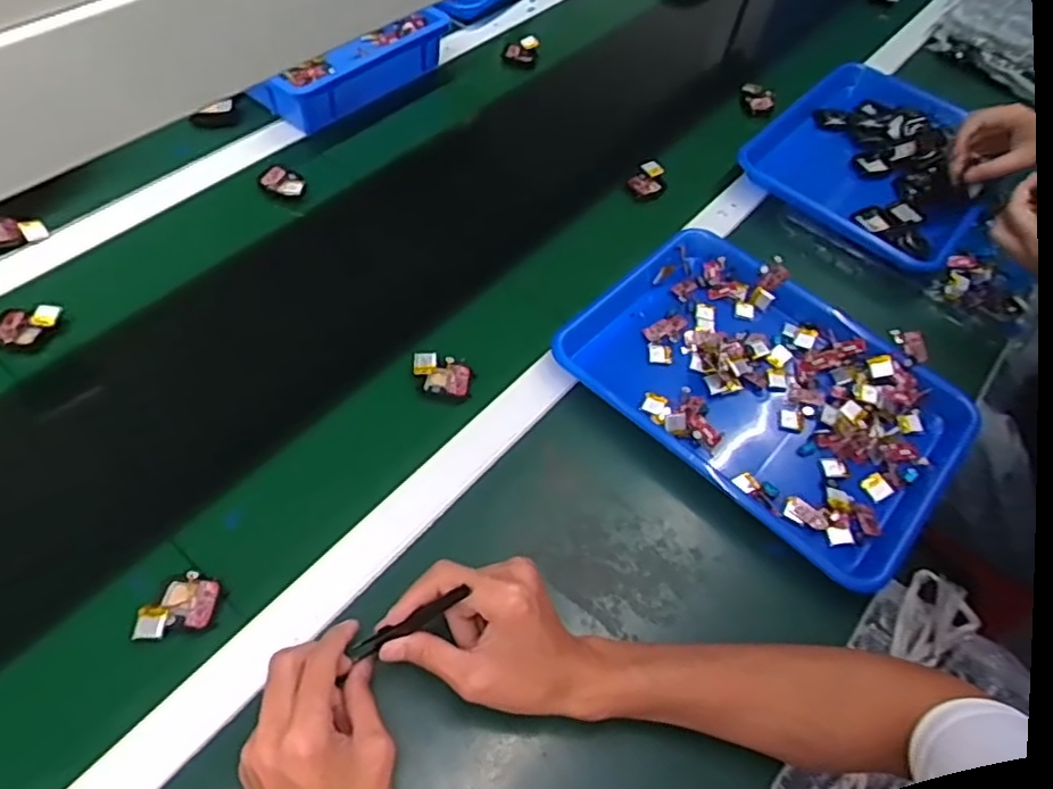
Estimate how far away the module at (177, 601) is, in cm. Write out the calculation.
Opposite edges: (137, 614), (223, 595)
Real size: about 6.1 cm
Size in pixels = sqrt((223 - 137)^2 + (614 - 595)^2) = 88 px
Focal length: about 700 px
Depth = focal length * real size / size in pixels = 700 * 6.1 / 88 = 48.5 cm
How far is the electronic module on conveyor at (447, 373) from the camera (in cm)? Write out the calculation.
Opposite edges: (413, 374), (473, 374)
Real size: about 5.4 cm
Size in pixels = 473 - 413 = 60 px
Depth = focal length * real size / size in pixels = 700 * 5.4 / 60 = 63.0 cm
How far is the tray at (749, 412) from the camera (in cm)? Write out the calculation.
Opposite edges: (625, 275), (930, 517)
Real size: about 35.4 cm
Size in pixels = sqrt((930 - 625)^2 + (517 - 275)^2) = 389 px
Depth = focal length * real size / size in pixels = 700 * 35.4 / 389 = 63.7 cm
